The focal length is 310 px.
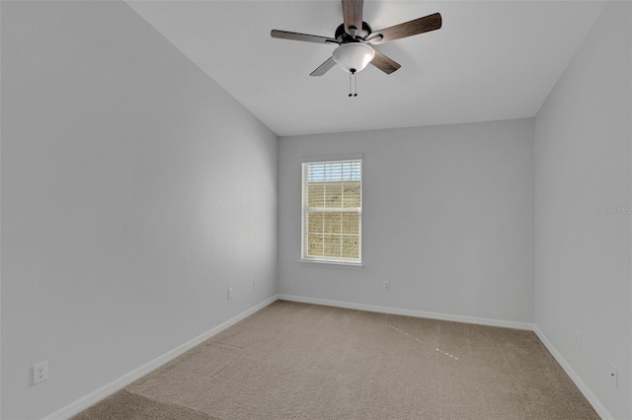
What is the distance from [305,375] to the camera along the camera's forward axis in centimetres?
251

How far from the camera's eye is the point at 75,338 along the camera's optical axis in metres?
2.01

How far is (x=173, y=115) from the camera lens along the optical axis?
111 inches

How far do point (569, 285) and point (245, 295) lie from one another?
10.7 ft

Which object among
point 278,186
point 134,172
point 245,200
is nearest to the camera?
point 134,172

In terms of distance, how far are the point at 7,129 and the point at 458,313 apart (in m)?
4.37

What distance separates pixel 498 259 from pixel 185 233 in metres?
3.47

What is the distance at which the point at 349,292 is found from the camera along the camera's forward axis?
4.29 m

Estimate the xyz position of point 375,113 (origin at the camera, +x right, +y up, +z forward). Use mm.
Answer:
(722, 1164, 3750)

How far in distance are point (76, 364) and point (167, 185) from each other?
1442 millimetres

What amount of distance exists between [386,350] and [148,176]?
2656 millimetres

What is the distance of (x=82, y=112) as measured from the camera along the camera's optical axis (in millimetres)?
2074

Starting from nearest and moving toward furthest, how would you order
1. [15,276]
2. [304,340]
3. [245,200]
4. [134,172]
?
[15,276] < [134,172] < [304,340] < [245,200]

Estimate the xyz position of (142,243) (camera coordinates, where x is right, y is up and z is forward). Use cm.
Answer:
(-140, -27, 251)

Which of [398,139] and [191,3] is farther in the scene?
[398,139]

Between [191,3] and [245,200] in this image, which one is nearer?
[191,3]

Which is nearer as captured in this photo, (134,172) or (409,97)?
(134,172)

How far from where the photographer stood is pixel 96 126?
216cm

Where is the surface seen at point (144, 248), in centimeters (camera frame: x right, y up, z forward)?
(-140, -32, 253)

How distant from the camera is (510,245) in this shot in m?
3.60

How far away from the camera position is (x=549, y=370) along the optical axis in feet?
8.52

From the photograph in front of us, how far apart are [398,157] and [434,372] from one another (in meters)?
2.53

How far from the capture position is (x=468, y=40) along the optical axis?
2439mm
